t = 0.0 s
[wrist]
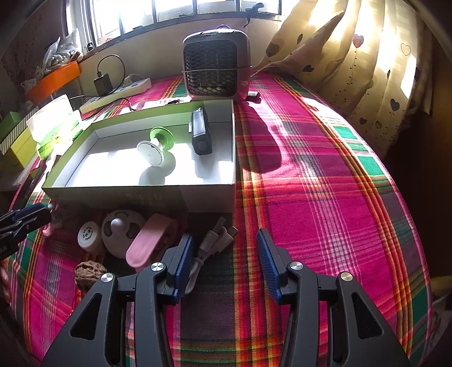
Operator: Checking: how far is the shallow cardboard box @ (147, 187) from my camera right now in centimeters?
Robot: 11.6 cm
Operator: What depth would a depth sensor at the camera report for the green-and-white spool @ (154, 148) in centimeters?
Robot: 15.8 cm
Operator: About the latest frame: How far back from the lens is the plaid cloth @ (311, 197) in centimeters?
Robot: 14.8 cm
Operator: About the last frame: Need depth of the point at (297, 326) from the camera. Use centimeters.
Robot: 4.3 cm
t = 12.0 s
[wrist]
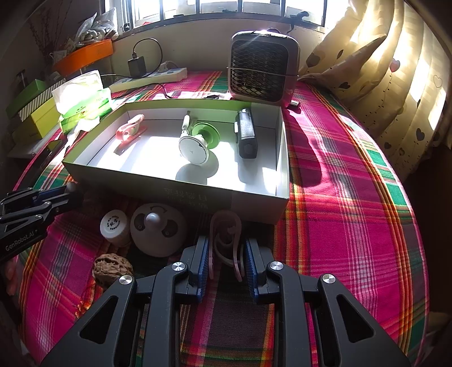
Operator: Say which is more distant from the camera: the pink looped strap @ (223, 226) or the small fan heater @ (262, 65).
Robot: the small fan heater
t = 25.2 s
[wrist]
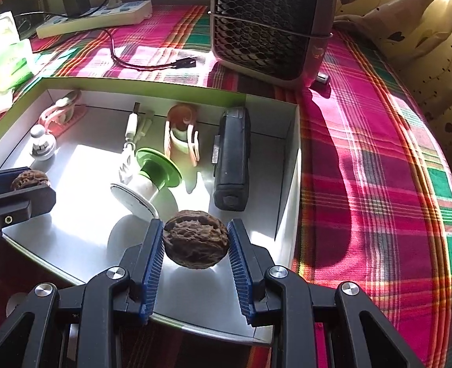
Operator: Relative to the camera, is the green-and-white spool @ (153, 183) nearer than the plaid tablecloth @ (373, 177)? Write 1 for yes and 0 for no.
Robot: 1
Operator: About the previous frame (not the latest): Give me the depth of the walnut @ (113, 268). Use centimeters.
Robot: 8.7 cm
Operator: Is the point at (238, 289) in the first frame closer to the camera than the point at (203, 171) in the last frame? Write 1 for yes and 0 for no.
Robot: 1
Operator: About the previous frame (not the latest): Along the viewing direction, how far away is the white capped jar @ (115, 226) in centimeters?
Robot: 11.3 cm
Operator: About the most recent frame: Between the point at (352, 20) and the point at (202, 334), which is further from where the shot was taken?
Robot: the point at (352, 20)
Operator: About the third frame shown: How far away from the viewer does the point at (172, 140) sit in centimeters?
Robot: 16.1 cm
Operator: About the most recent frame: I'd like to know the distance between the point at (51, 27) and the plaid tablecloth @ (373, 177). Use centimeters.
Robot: 57.9 cm
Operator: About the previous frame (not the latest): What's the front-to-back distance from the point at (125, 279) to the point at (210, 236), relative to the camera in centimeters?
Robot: 4.7 cm
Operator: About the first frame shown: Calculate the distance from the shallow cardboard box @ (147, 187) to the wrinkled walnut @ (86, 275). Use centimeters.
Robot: 8.3 cm
